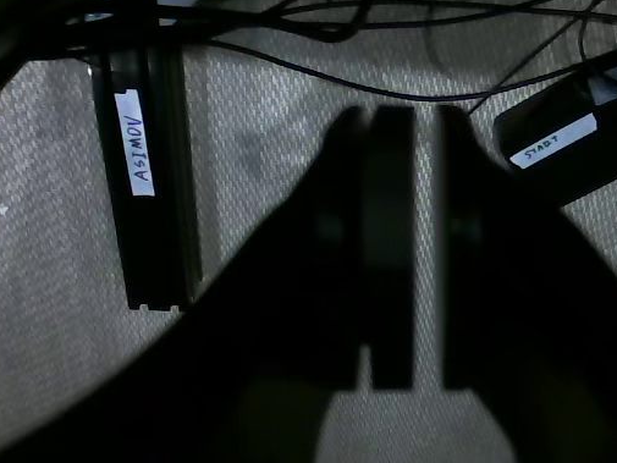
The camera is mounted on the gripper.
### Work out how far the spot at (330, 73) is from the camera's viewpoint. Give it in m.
0.529m

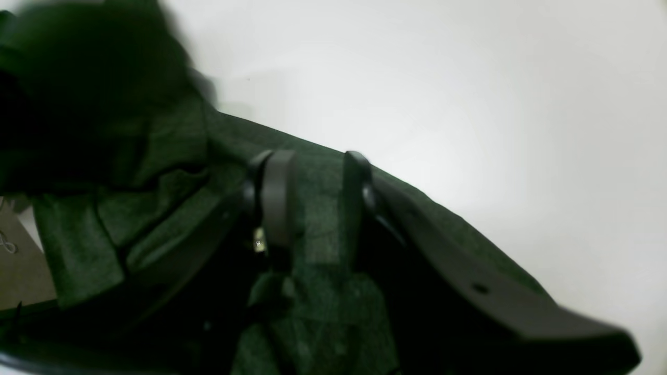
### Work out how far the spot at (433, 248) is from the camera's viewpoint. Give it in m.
0.069m

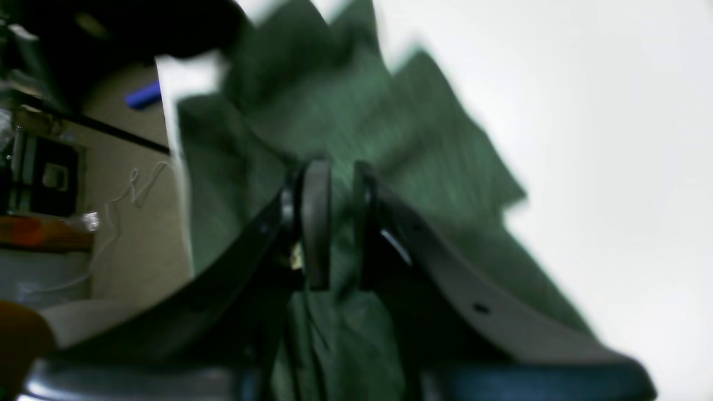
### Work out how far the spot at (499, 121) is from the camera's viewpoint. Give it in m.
0.143m

